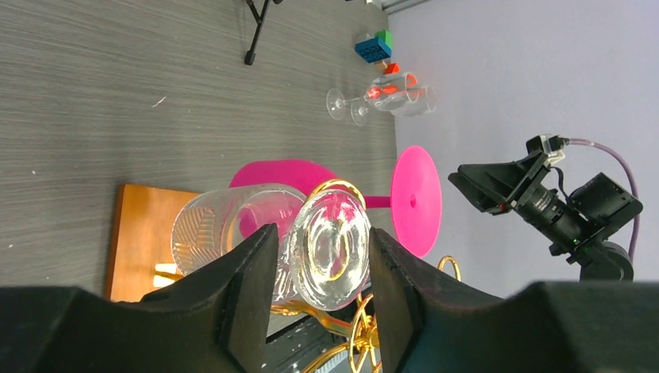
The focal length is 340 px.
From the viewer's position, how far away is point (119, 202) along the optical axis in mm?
390

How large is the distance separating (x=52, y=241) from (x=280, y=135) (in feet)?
1.188

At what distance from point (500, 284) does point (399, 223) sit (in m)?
0.801

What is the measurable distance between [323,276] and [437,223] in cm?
13.1

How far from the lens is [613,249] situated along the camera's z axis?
478 mm

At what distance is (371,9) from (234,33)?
49.1 cm

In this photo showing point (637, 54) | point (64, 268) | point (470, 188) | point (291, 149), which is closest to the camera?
point (64, 268)

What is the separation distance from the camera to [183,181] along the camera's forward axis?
466 mm

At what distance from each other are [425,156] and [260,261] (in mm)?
165

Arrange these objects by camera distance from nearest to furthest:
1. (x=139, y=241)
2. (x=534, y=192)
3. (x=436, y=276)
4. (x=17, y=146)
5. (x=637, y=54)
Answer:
(x=436, y=276) → (x=17, y=146) → (x=139, y=241) → (x=534, y=192) → (x=637, y=54)

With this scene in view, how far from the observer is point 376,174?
88.5cm

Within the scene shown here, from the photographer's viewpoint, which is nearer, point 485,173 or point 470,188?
point 485,173

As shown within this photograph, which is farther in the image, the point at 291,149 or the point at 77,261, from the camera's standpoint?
the point at 291,149

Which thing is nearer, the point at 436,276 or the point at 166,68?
the point at 436,276

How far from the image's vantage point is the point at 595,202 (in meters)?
0.480

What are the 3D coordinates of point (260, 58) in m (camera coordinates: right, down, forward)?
(-0.118, -0.218, 0.583)

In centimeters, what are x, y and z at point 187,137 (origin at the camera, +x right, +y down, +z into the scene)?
(-19.6, -6.8, 47.2)

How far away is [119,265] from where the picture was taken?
38.3cm

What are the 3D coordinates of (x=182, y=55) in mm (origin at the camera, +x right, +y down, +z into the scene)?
(-202, -181, 471)

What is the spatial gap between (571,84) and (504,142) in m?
0.181

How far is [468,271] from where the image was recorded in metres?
0.926

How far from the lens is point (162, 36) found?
44.9cm

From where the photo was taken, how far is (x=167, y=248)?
42.6 centimetres
